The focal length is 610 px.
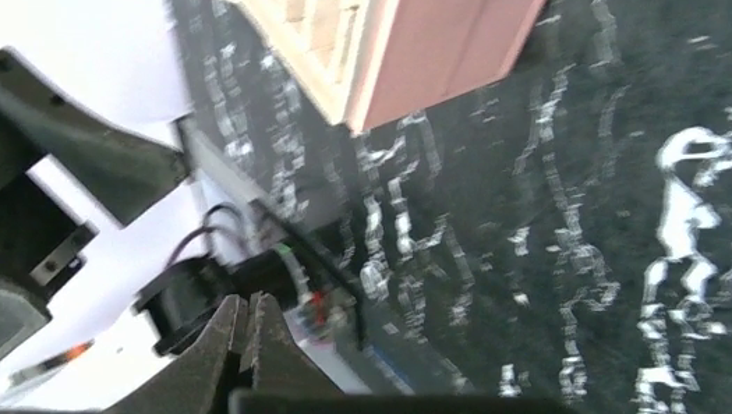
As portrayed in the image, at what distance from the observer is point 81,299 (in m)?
0.790

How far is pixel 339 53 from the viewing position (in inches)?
9.05

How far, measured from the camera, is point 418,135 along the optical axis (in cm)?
34.4

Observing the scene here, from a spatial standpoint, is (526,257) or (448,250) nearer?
(526,257)

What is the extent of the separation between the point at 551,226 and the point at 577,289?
3.1 centimetres

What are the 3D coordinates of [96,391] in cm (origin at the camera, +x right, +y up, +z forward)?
(-24.2, -16.6, 50.8)

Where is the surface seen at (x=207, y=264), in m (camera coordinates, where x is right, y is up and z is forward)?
(-0.141, -0.051, 0.521)

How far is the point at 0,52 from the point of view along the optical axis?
0.262 metres

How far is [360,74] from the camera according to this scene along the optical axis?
21.5 centimetres

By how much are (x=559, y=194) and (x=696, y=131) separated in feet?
0.222

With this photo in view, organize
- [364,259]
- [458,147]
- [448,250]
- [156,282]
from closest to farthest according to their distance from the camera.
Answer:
[458,147], [448,250], [364,259], [156,282]

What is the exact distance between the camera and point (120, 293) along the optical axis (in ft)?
2.704

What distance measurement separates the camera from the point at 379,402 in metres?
0.034

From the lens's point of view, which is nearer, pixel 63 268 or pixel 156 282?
pixel 63 268

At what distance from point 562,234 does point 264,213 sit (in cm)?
38.5

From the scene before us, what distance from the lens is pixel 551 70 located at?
0.833ft

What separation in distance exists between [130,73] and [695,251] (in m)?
0.650

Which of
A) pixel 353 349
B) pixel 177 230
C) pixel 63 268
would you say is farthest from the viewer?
pixel 177 230

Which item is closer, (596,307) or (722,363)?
(722,363)

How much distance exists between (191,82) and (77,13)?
0.484 ft

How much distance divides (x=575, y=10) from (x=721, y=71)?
55 millimetres

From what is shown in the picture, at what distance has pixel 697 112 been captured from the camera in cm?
21.2

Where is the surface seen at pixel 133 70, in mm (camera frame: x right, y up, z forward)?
(-283, 167, 711)
